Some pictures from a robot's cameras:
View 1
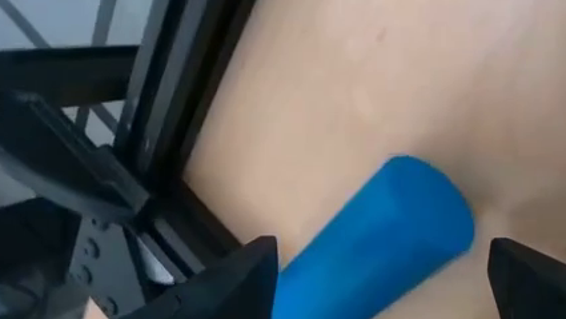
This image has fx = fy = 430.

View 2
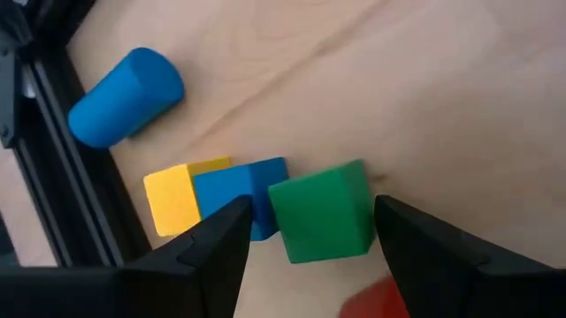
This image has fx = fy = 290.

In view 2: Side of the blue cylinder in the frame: left.
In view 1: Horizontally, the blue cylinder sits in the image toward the right.
